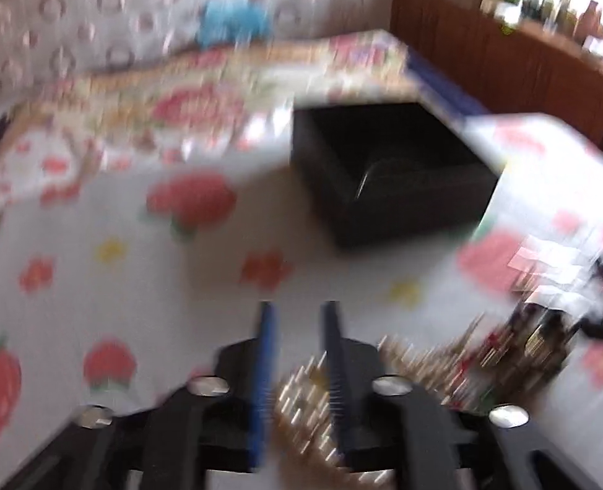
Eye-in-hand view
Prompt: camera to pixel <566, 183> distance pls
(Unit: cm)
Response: 33.7 cm

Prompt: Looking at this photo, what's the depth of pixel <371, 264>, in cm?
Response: 25.8 cm

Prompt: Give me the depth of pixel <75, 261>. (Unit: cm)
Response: 25.0 cm

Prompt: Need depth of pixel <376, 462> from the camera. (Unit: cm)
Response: 6.8 cm

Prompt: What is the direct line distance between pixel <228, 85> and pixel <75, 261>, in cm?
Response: 100.4 cm

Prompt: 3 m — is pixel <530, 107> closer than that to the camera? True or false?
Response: true

